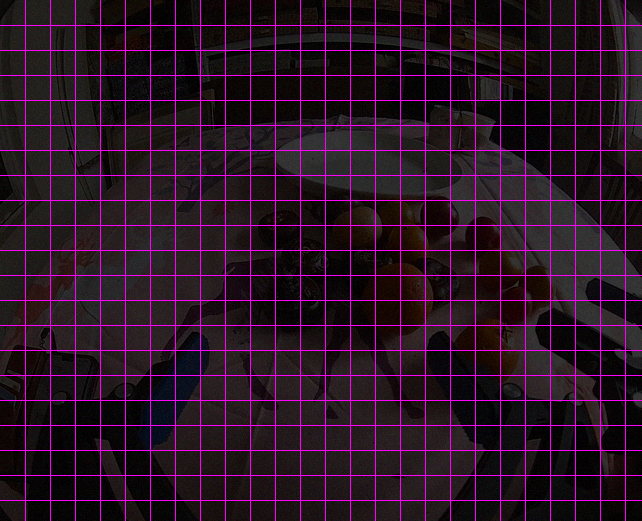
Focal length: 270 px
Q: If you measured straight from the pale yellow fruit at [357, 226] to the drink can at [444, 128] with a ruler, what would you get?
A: 14.6 inches
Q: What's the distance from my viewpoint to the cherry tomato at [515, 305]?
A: 6.3 inches
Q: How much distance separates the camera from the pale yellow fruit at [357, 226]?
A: 8.3 inches
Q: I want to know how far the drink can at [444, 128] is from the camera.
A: 16.7 inches
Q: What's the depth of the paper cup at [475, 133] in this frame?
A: 16.0 inches
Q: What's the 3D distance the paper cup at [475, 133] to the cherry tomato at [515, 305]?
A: 15.9 inches
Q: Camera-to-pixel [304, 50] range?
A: 39.5 inches
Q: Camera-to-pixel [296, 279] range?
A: 7.0 inches
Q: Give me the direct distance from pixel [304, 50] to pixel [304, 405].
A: 55.5 inches
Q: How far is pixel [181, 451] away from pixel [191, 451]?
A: 0.3 inches
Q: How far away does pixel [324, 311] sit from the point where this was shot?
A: 7.0 inches
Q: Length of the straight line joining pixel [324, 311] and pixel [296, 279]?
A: 1.1 inches
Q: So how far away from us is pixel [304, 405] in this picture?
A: 5.4 inches
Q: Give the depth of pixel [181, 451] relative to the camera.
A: 4.3 inches
